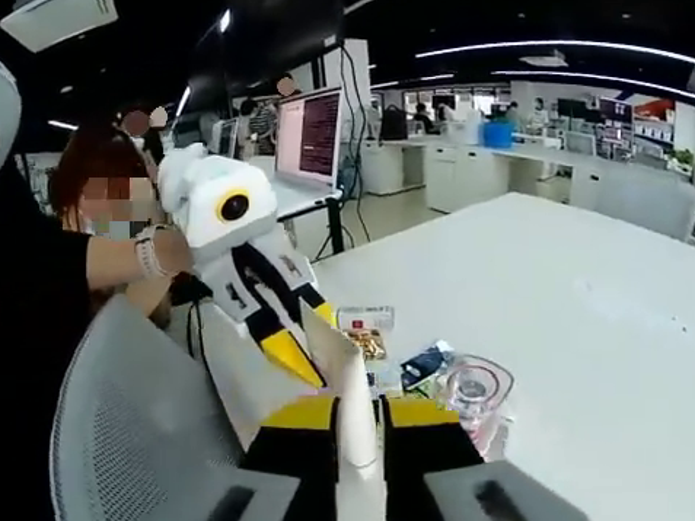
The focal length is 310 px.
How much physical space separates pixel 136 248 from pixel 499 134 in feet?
9.591

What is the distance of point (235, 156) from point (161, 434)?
140.0 cm

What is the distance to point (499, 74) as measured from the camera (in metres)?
4.257

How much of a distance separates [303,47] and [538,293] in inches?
24.25

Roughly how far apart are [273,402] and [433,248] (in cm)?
48.2

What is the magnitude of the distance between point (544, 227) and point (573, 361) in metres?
0.525

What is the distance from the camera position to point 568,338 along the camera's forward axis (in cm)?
34.7

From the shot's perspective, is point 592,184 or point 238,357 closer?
point 238,357

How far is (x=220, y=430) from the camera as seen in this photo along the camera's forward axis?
0.972 feet

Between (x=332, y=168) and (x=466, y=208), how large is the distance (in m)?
0.491

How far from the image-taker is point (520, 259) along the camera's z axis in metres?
0.574

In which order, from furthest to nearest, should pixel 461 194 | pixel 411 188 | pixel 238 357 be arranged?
pixel 411 188
pixel 461 194
pixel 238 357

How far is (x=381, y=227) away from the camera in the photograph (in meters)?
2.820

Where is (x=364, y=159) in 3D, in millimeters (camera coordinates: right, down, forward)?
(215, -1291, 3769)

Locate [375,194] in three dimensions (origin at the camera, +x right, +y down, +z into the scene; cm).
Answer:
(35.2, -85.5, 388.7)

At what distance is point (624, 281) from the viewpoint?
432 mm

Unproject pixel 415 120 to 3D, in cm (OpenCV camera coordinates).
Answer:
(99.0, -207.5, 411.4)

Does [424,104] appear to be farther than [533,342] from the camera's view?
Yes

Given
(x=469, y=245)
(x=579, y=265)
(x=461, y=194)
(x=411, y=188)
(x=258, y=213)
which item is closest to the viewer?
(x=258, y=213)

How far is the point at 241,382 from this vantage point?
36.4cm

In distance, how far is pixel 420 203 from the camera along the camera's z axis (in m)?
3.447

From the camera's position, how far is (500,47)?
11.896 ft

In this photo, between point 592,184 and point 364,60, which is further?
point 364,60
